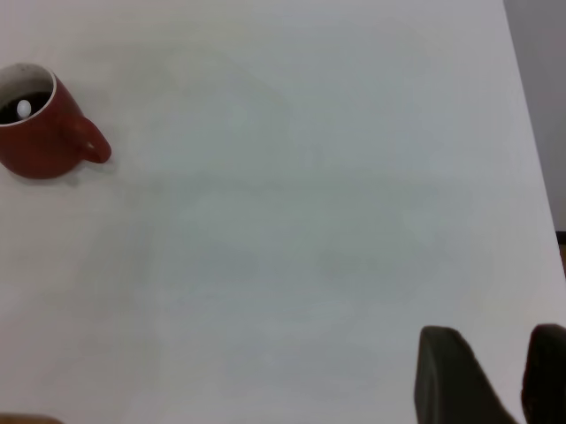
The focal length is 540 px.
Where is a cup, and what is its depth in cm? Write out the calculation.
Pixel: (44, 146)
Edge pixels: (55, 75), (55, 177)
Apparent size = 177 - 75 = 102 px
Actual size ≈ 10.6 cm
Distance = focal length × actual size / apparent size = 540 × 10.6 / 102 = 56.1 cm
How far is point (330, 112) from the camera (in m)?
0.601
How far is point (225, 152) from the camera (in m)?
0.572
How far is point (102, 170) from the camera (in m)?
0.558
